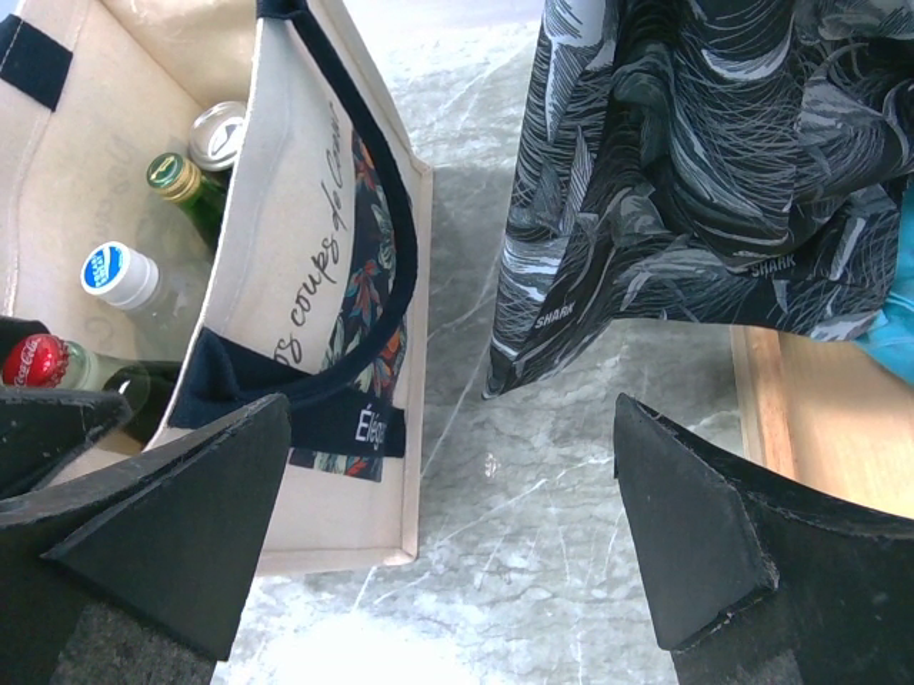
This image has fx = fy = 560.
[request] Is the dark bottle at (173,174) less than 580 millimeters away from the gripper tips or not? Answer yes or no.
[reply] yes
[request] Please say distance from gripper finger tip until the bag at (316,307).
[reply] 155 millimeters
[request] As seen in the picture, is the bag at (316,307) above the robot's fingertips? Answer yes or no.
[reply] yes
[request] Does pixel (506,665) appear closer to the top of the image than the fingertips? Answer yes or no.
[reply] no
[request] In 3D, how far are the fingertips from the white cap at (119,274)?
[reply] 222 millimeters
